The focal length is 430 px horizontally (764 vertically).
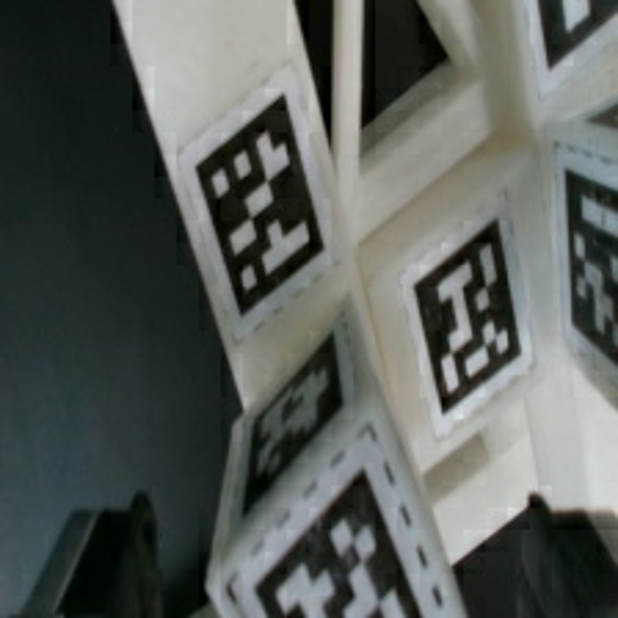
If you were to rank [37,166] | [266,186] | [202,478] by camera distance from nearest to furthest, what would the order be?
[266,186] → [37,166] → [202,478]

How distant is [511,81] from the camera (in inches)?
3.76

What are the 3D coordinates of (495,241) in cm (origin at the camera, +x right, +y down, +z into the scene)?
(4.1, -0.8, 9.8)

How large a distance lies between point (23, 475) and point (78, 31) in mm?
115

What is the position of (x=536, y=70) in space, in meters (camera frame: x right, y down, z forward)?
(0.047, -0.028, 0.092)

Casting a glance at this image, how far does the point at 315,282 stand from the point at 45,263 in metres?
0.145

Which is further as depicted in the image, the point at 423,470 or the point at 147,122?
the point at 147,122

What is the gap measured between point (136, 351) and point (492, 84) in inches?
6.22

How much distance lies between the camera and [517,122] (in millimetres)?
97

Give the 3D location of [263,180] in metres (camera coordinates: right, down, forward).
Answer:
(-0.010, -0.014, 0.090)

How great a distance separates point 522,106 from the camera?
0.310 feet

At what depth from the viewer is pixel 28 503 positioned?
0.662 feet

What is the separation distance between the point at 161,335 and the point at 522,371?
5.84 inches

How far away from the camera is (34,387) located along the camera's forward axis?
0.193m

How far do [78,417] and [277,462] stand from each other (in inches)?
6.25

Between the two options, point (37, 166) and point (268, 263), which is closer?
point (268, 263)

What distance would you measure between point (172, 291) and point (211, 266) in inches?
4.23

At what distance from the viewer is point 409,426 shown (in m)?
0.104

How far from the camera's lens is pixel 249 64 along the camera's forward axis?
0.281 feet

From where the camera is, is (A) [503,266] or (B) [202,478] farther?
(B) [202,478]

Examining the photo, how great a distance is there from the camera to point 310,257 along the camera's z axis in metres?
0.094

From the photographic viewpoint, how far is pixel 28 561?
0.678ft

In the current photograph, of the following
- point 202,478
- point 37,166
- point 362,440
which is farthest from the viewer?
point 202,478
